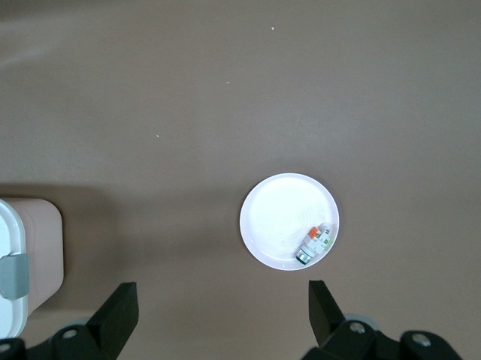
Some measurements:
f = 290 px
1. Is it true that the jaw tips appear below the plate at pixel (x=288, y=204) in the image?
Yes.
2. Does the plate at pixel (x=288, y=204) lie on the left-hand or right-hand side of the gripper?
Right.
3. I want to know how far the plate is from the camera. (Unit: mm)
~556 millimeters.
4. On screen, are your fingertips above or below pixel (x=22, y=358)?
Above.
